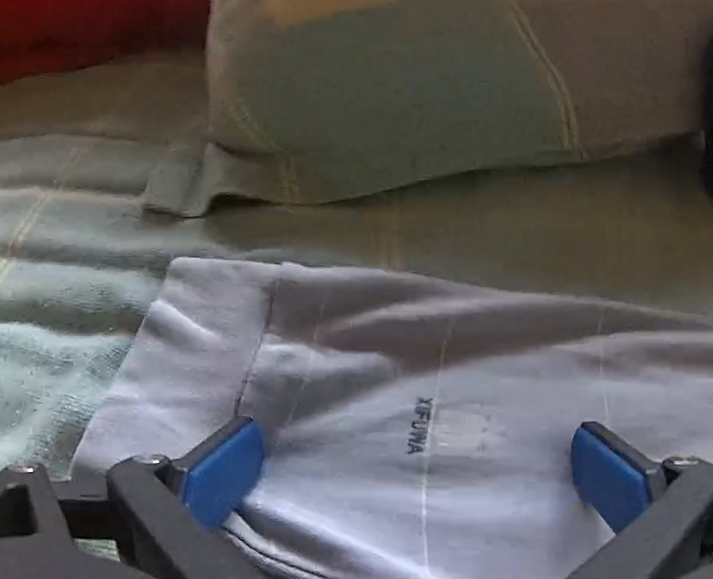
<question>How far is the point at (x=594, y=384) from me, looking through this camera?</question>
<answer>165 millimeters</answer>
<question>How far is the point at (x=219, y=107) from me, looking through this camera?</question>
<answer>239 millimeters</answer>
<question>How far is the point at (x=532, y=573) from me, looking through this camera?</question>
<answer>123 millimeters</answer>
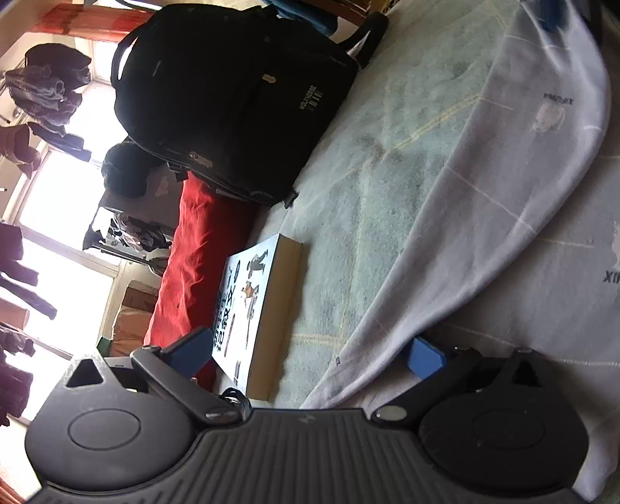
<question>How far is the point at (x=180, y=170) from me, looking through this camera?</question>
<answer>478 millimeters</answer>
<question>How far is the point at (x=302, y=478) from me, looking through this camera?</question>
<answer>40 millimeters</answer>
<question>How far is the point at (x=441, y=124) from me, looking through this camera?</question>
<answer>164 millimeters</answer>
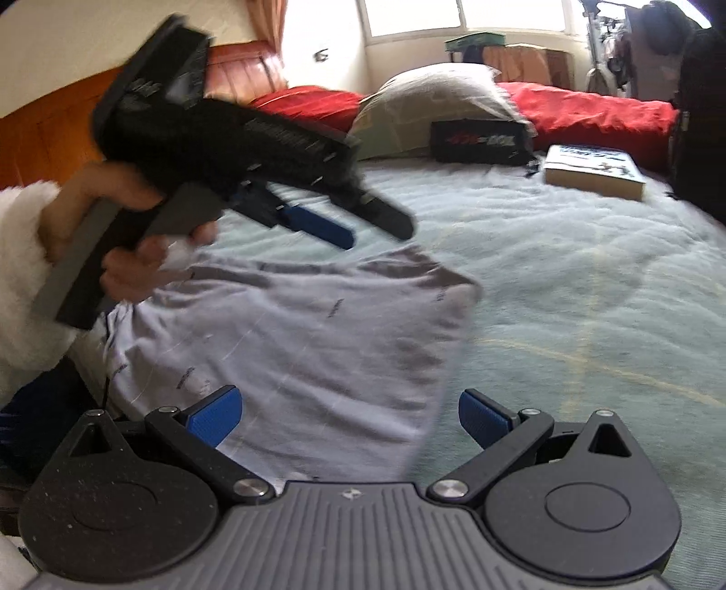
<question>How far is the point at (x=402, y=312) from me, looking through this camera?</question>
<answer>231 millimeters</answer>
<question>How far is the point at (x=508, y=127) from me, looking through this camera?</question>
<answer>540 millimeters</answer>
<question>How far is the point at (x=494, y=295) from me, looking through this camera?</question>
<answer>250 millimeters</answer>
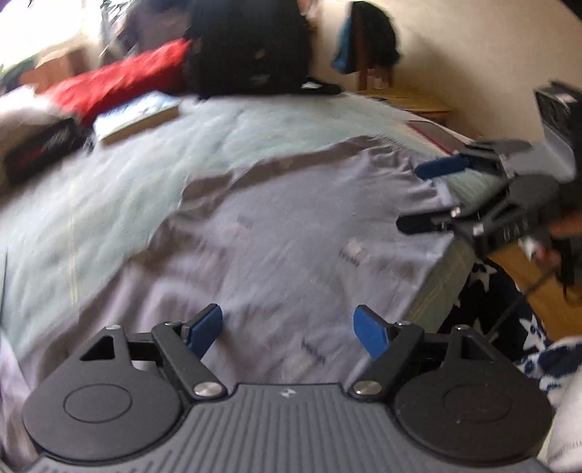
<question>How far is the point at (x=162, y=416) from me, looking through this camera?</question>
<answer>48 millimeters</answer>
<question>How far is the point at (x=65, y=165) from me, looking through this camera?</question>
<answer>382 millimeters</answer>
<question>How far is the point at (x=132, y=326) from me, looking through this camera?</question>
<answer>152 millimeters</answer>
